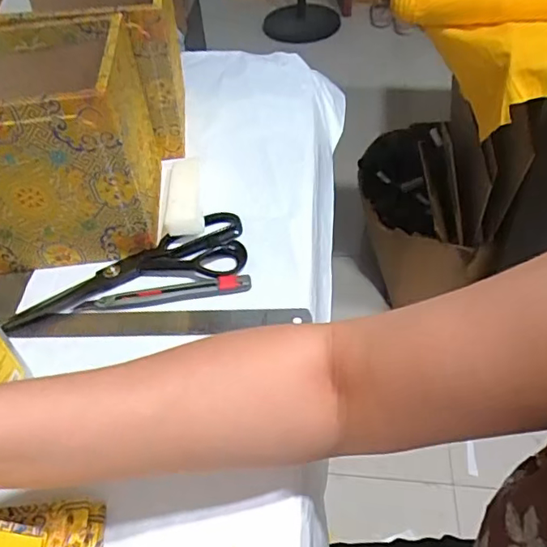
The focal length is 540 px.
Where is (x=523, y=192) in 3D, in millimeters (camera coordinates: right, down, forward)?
(476, -155, 1046)

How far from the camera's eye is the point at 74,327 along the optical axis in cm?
48.4

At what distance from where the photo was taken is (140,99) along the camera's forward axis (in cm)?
54.7

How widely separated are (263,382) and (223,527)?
0.391ft

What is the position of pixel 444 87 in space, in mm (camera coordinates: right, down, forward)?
(691, -751, 2194)

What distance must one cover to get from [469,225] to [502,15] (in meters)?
0.495

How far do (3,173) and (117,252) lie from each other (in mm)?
127

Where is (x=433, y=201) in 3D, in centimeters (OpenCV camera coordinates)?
(34.4, -15.5, 116.9)

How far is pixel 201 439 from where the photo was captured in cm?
30.6

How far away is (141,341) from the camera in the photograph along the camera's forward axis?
48.0cm

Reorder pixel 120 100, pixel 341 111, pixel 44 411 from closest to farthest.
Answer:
pixel 44 411 → pixel 120 100 → pixel 341 111

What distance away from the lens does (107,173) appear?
457 mm

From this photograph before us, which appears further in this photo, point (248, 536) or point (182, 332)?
point (182, 332)

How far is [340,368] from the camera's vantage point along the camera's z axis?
325mm

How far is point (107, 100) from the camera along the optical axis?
0.416 meters

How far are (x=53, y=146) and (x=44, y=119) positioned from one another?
0.080 feet

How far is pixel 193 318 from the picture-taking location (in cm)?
48.7

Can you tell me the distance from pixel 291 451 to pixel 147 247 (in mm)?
272

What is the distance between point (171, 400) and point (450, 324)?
155 mm

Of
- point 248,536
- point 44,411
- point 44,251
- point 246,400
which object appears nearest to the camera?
point 44,411

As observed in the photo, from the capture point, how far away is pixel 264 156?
24.77 inches

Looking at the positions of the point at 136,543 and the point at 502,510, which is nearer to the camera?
the point at 502,510

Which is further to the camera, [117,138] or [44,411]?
[117,138]
